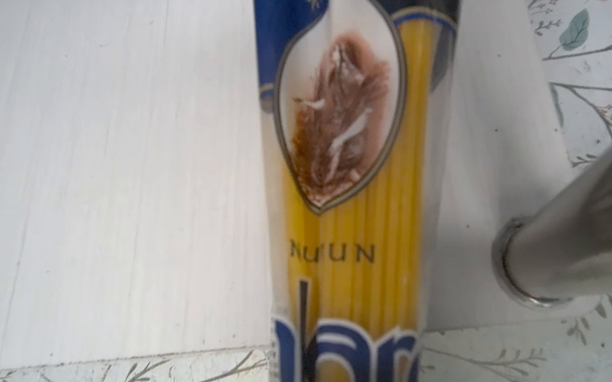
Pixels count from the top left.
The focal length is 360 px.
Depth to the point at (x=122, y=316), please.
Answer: 0.152 meters
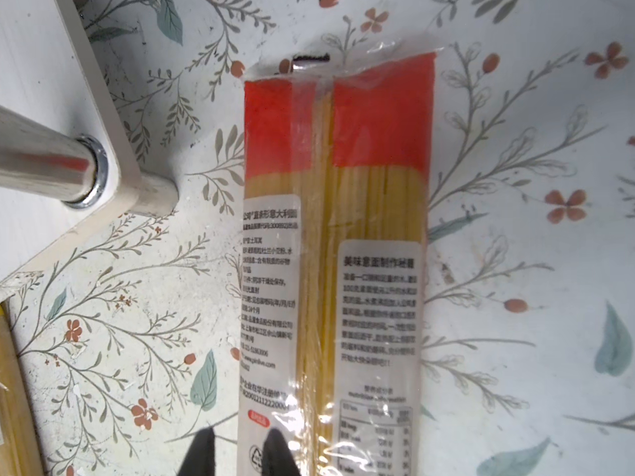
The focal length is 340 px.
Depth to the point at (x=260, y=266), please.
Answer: 0.157 meters
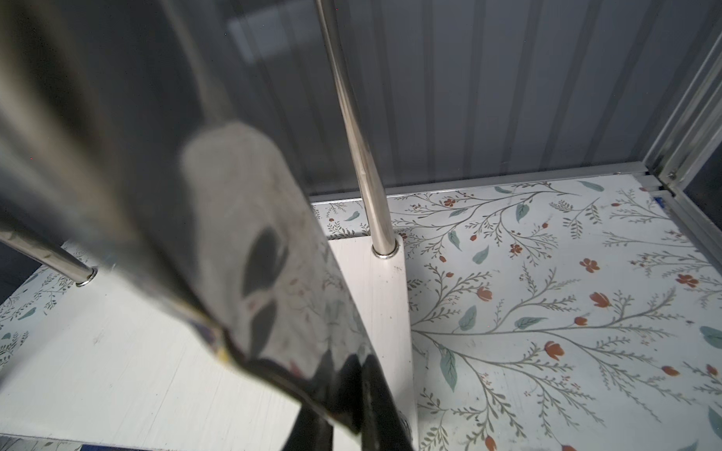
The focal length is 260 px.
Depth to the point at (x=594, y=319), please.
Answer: 0.271 meters
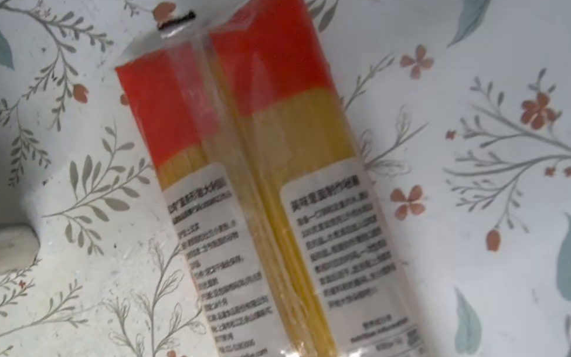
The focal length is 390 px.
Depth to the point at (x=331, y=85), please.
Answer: 0.164 meters
